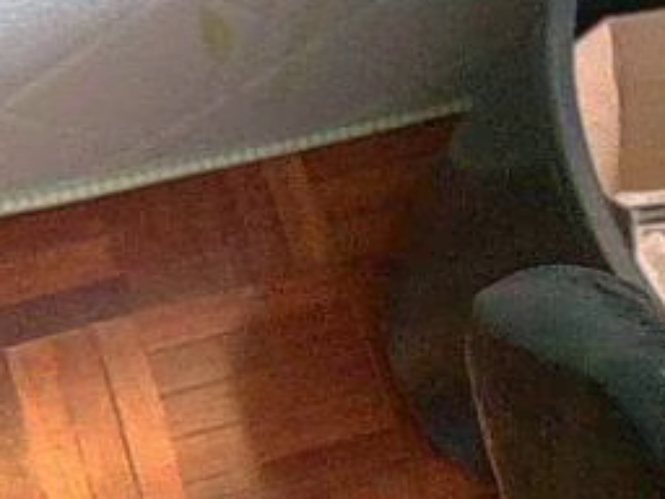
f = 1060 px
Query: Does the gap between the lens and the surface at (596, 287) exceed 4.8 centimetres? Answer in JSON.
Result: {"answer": true}
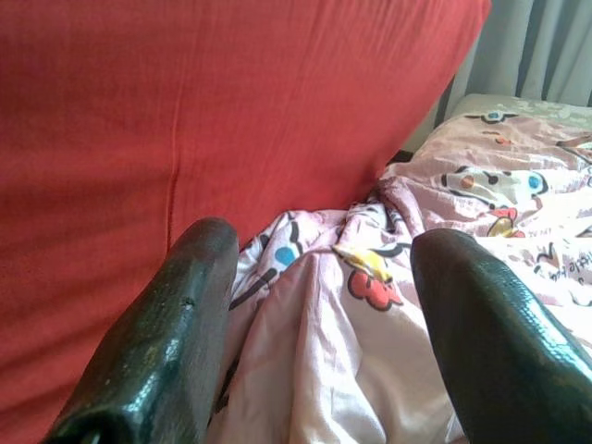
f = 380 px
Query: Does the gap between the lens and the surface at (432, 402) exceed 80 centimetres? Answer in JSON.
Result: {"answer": false}
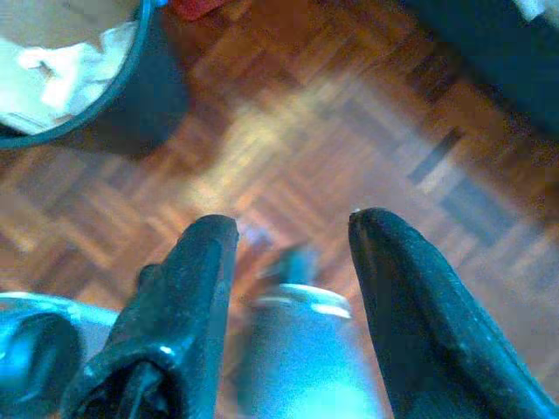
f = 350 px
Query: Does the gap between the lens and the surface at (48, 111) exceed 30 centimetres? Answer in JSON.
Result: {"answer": true}
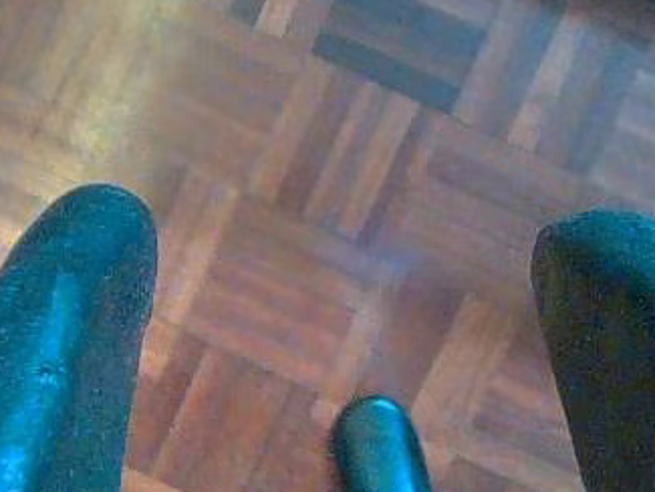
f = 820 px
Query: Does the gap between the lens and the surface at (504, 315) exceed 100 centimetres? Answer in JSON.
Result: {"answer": false}
